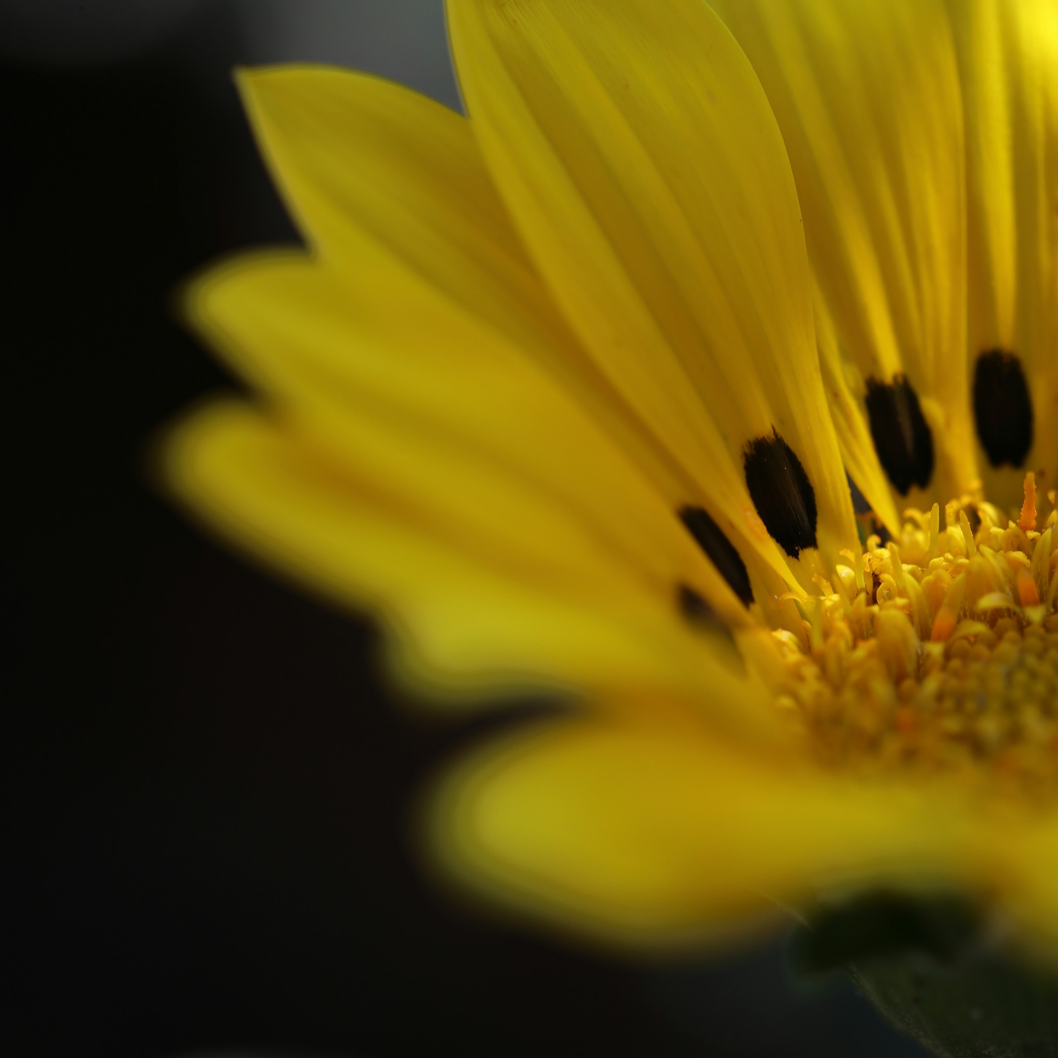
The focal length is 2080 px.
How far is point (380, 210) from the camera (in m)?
0.100
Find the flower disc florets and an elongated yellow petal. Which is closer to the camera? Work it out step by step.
Flower disc florets: at (1021, 644), depth ≈ 10.7 cm
Elongated yellow petal: at (443, 567), depth ≈ 7.9 cm
Depths: 7.9 < 10.7
Answer: elongated yellow petal
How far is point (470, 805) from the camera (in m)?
0.074
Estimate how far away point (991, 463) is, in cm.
12.4
